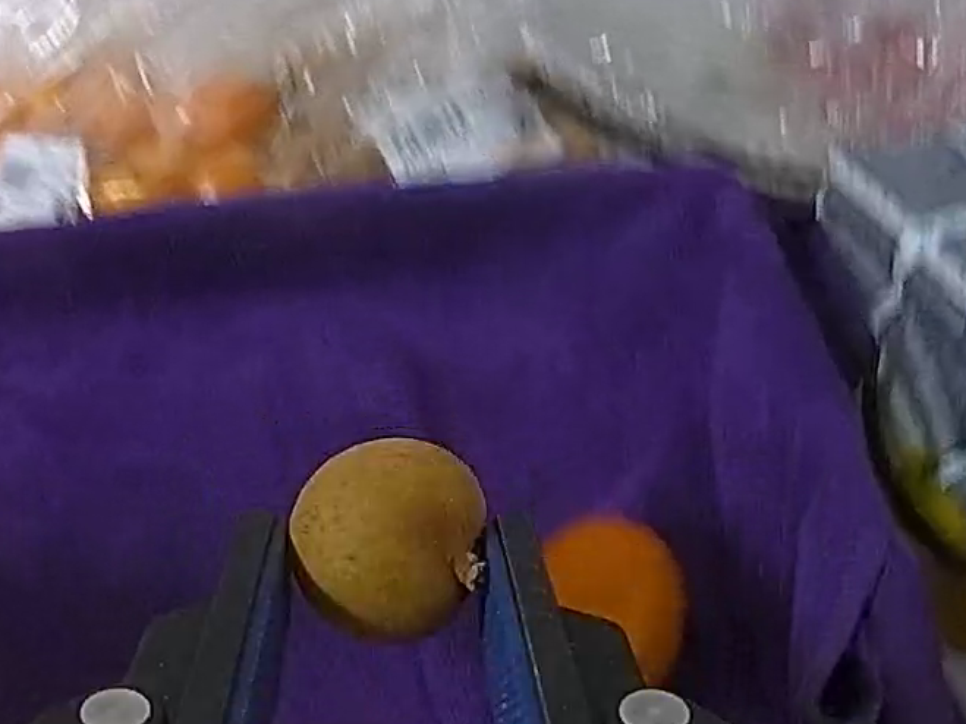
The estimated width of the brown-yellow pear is 25 millimeters.
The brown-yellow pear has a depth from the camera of 111 millimeters.
